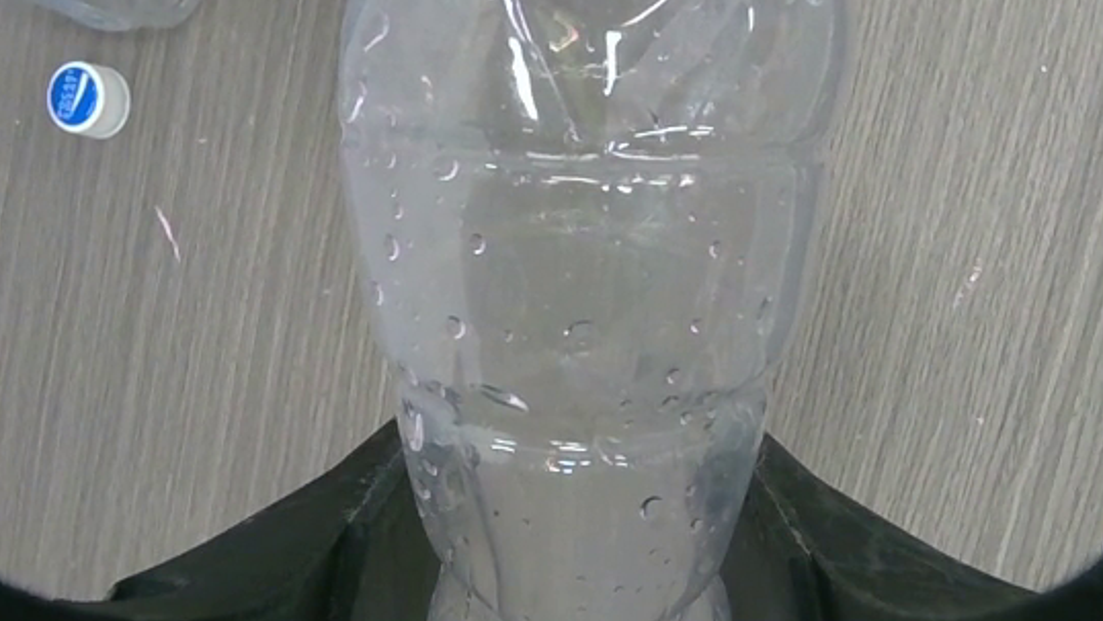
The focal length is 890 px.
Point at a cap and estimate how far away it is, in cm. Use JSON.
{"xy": [91, 91], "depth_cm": 36.4}
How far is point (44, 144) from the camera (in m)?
0.390
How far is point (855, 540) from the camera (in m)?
0.087
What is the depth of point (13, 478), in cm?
40.1
